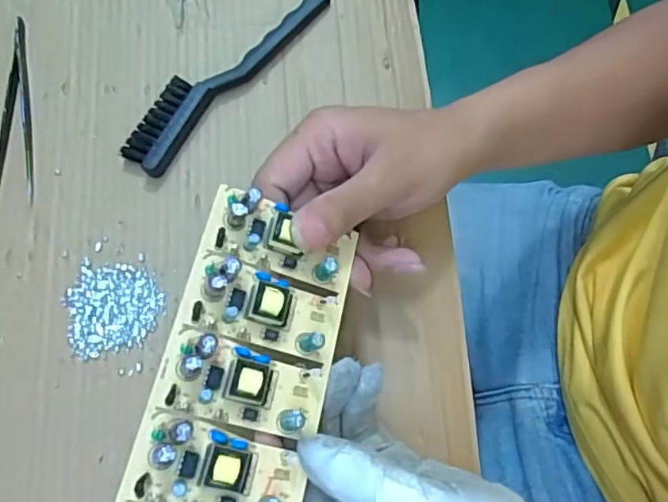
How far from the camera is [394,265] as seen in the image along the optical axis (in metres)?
0.31

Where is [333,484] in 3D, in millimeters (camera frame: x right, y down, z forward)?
(0, 100, 249)

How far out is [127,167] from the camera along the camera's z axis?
0.37 m

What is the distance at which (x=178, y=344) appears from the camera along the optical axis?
256 mm

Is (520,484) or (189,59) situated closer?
(189,59)

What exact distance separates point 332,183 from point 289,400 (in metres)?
0.12

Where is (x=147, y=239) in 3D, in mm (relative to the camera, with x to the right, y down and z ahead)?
(-111, -7, 360)

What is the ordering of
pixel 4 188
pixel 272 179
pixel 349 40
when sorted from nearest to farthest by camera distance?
1. pixel 272 179
2. pixel 4 188
3. pixel 349 40

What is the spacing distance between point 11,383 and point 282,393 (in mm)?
168

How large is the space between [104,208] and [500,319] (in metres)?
0.34

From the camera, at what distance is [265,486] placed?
9.78 inches

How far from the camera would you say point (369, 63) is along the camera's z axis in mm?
413

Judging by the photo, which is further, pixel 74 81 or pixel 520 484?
pixel 520 484

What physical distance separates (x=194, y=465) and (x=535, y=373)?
0.34 metres

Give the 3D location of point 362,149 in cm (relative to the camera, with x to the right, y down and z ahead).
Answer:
(1.5, -5.1, 29.6)

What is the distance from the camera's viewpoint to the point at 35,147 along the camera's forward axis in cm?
37.6

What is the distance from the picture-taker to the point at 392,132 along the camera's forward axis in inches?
11.63

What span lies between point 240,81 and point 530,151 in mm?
191

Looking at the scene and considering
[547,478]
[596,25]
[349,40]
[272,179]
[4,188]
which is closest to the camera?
[272,179]

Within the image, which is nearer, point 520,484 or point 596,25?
point 520,484

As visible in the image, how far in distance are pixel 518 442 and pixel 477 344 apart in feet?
0.31

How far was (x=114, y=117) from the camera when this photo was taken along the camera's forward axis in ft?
1.27

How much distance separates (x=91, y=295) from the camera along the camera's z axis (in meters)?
0.35
